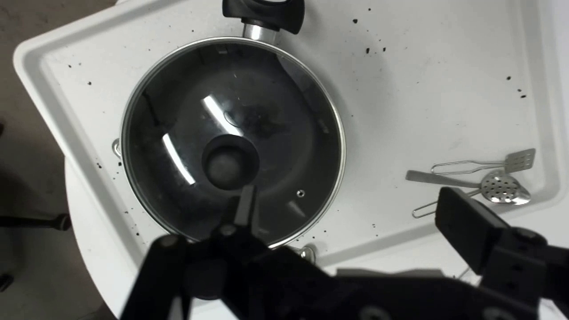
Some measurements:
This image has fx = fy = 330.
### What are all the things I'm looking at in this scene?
A covered pot and some small metal kitchen utensils sit on a white tray, with dark gripper parts at the bottom edge.

### Between pixel (272, 44) and pixel (534, 16), which is at greater depth?
Pixel (534, 16).

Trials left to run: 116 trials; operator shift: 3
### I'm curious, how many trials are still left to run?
116 trials

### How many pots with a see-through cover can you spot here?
Just one

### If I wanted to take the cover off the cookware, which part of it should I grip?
Knob

